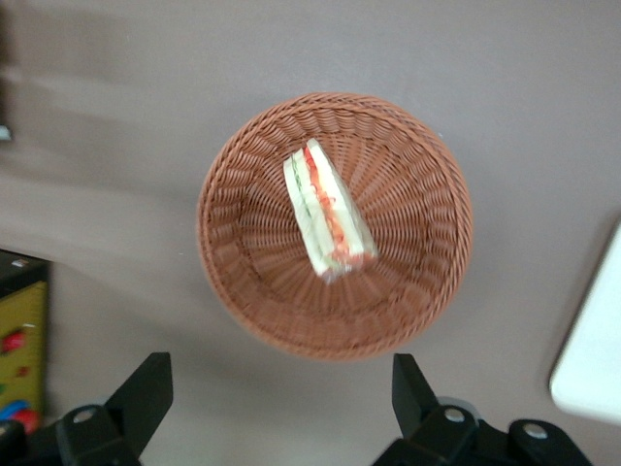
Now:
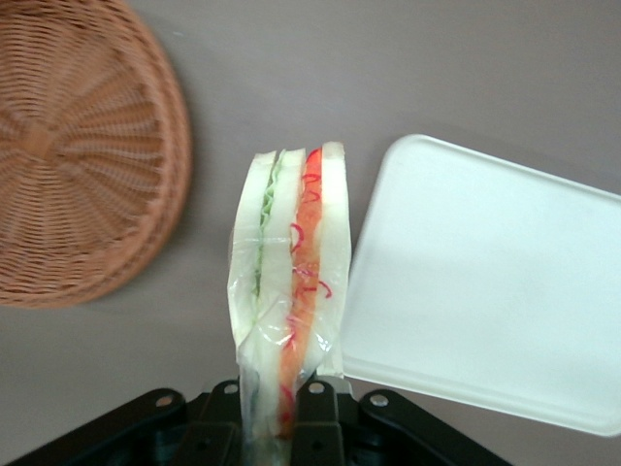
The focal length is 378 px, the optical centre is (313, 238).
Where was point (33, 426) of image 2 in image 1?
[299, 440]
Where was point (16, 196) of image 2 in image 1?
[308, 269]
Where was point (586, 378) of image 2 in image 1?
out of view
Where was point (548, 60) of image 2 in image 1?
out of view
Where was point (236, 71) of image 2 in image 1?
[488, 161]
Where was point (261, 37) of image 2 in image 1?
[512, 132]
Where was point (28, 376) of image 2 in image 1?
[298, 402]
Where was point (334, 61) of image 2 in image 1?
[575, 147]
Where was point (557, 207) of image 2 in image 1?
out of view
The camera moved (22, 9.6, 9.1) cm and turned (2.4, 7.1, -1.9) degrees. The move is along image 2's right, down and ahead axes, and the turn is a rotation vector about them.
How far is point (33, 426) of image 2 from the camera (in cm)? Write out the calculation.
In image 1: (299, 440)
Lens distortion: small
Without the rotation = (299, 440) rotated by (-2.4, -7.1, 1.9) degrees = (243, 462)
Parallax in x = 243 - 33 = 210 px
Pixels from centre = 243 - 313 = -70 px
Depth = (focal length * move right - pixels from centre * move ahead) / parallax = (378 * 22 - (-70) * 9.1) / 210 = (8316 - (-637)) / 210 = 8953 / 210 = 42.6 cm
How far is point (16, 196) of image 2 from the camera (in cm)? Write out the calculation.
In image 1: (308, 269)
Lens distortion: small
Without the rotation = (308, 269) rotated by (-2.4, -7.1, 1.9) degrees = (259, 284)
Parallax in x = 259 - 16 = 243 px
Pixels from centre = 259 - 313 = -54 px
Depth = (focal length * move right - pixels from centre * move ahead) / parallax = (378 * 22 - (-54) * 9.1) / 243 = (8316 - (-491.4)) / 243 = 8807.4 / 243 = 36.2 cm
